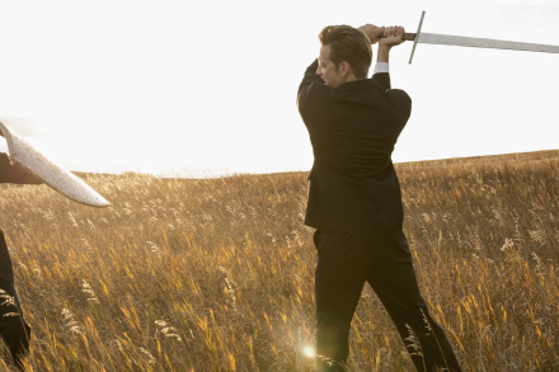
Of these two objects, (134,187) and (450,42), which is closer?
(450,42)

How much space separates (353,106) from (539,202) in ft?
26.6

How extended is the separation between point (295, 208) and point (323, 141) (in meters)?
7.56

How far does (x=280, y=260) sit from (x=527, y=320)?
2.55 meters

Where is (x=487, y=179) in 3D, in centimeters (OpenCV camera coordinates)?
(484, -8, 1212)

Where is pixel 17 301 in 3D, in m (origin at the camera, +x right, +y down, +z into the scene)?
(-1.92, 0.85, 3.09)

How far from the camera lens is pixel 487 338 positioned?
3.40 meters

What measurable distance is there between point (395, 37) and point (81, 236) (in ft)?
22.3

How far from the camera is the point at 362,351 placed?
3305 mm

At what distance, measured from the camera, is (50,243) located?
7.11 meters

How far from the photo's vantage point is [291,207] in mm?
10243

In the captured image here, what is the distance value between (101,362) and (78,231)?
6371 mm

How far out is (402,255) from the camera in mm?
2550

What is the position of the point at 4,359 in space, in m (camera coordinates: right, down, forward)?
(-2.00, 1.27, 3.03)

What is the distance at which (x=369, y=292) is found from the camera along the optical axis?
4535 mm

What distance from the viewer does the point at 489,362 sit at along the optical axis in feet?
10.7

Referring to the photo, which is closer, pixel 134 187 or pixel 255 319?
pixel 255 319

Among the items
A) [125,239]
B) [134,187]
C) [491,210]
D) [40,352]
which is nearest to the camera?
[40,352]

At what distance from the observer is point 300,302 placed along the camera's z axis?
419cm

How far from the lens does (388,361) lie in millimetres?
3279

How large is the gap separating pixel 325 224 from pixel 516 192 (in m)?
8.86

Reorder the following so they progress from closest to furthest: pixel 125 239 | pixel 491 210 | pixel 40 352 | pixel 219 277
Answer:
1. pixel 40 352
2. pixel 219 277
3. pixel 125 239
4. pixel 491 210

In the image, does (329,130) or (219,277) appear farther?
(219,277)
